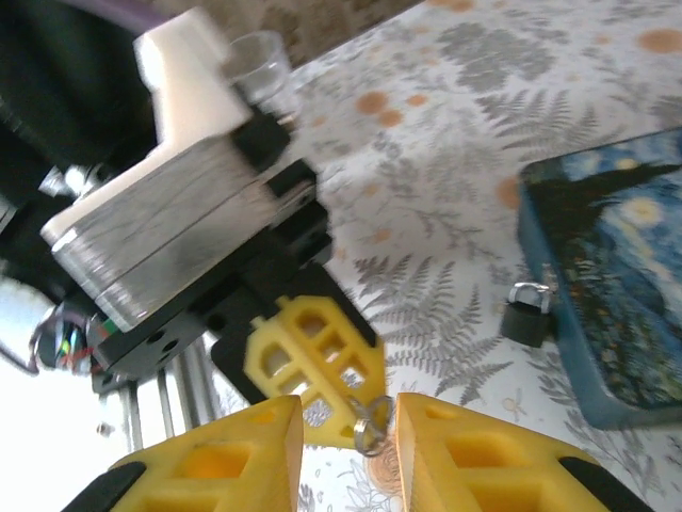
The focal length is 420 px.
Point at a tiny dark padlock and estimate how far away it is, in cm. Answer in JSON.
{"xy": [528, 315], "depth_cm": 28.8}
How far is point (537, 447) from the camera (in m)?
0.065
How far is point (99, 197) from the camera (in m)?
0.082
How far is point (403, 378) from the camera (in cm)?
32.0
